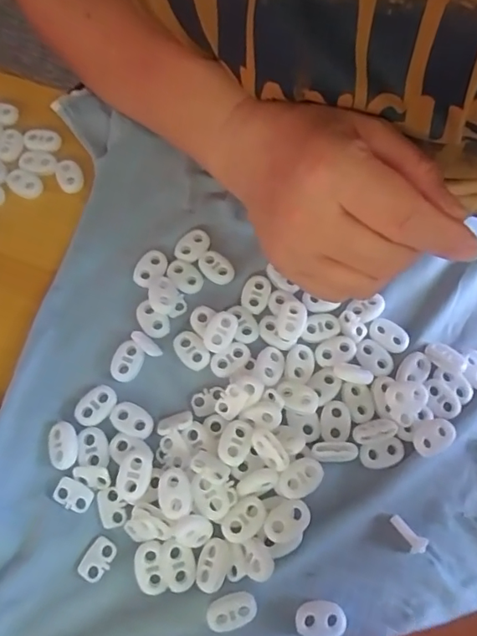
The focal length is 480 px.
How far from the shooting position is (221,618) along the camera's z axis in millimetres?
214

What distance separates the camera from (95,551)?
22.5 centimetres

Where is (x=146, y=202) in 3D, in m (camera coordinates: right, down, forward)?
(-0.055, -0.069, 0.288)

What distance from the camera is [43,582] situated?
0.720ft

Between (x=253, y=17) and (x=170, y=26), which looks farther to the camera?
(x=170, y=26)

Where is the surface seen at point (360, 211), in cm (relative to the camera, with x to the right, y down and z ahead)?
(5.0, -4.4, 20.0)

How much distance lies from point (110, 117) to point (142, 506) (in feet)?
0.77

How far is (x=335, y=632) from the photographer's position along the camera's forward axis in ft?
0.71

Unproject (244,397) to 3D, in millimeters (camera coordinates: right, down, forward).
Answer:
(3, 40, 241)

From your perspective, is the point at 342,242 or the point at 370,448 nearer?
the point at 342,242

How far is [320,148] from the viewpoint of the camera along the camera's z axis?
201 mm

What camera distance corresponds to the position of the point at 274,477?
230 millimetres

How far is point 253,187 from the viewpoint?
0.788ft

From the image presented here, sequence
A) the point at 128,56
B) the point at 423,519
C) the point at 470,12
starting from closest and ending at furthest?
the point at 470,12 < the point at 423,519 < the point at 128,56

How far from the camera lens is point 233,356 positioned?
0.26 metres

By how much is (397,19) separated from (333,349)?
154 mm

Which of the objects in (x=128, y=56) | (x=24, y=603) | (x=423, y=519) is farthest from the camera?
(x=128, y=56)

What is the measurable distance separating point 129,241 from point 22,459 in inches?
5.02

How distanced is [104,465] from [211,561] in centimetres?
6.7

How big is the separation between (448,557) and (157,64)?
0.30 meters

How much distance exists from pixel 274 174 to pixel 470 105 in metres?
0.09

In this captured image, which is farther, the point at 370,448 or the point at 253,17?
the point at 370,448

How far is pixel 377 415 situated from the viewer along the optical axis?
0.25m
